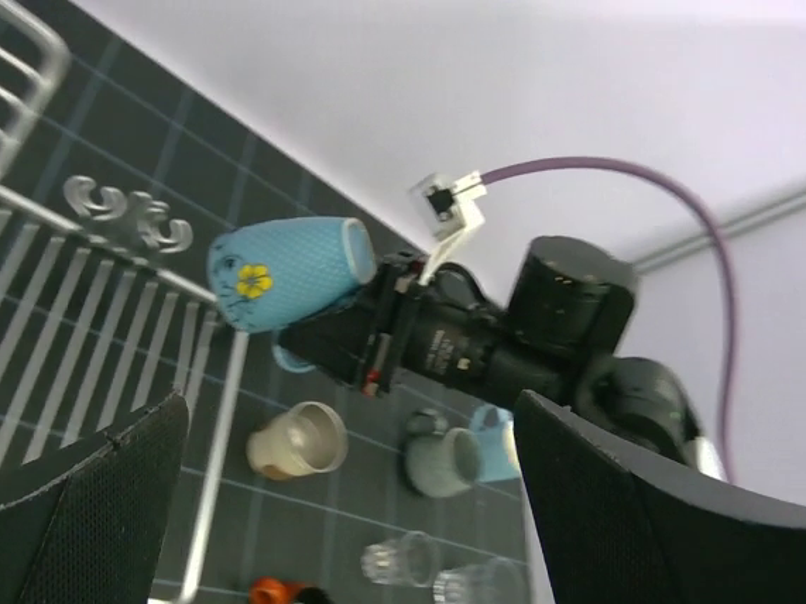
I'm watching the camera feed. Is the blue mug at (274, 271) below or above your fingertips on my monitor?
In the image, the blue mug at (274, 271) is above the fingertips.
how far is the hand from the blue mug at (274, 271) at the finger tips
That's about 25.8 centimetres.
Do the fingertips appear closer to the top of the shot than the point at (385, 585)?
Yes.
